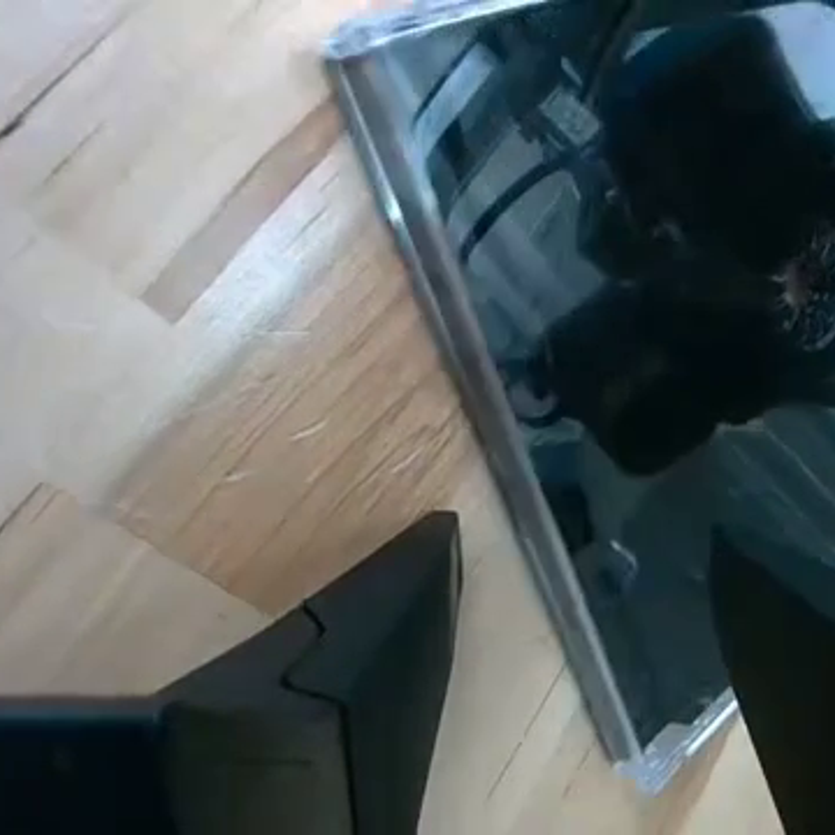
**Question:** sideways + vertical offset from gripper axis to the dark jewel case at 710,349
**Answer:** In the gripper frame, pointing the fingers straight at the dark jewel case at 710,349 calls for a shift of 2.2 cm to the right and 2.2 cm up.

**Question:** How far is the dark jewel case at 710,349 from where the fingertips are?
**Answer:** About 4.6 cm from the dark jewel case at 710,349.

